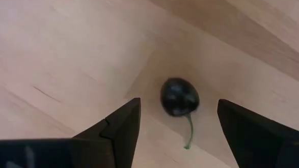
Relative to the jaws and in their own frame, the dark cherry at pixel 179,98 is 0.2 cm right, 0.3 cm up and 0.5 cm forward.
